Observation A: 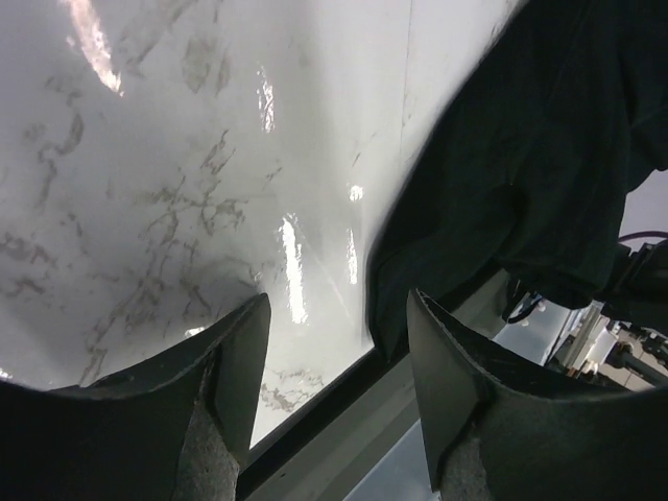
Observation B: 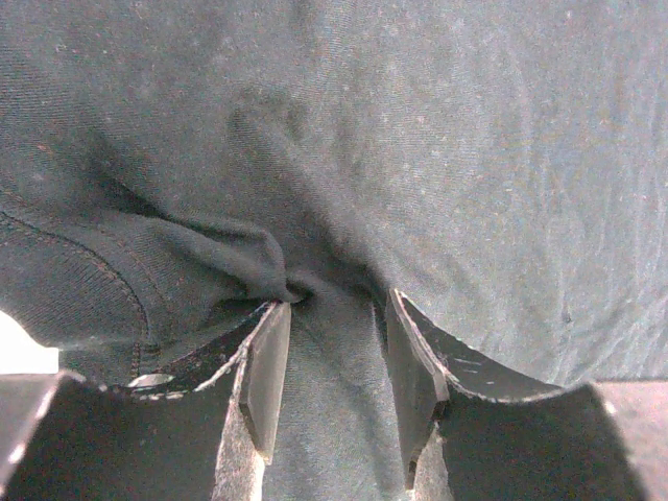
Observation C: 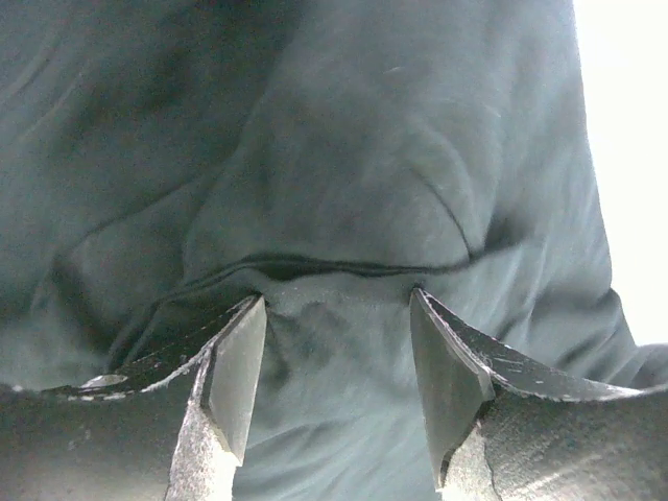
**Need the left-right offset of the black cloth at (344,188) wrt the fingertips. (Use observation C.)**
right: 0.003 m

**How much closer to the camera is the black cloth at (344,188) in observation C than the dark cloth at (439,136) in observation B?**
0.033 m

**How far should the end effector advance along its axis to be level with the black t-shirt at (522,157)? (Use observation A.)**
0.093 m

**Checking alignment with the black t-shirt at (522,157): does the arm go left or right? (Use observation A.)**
right

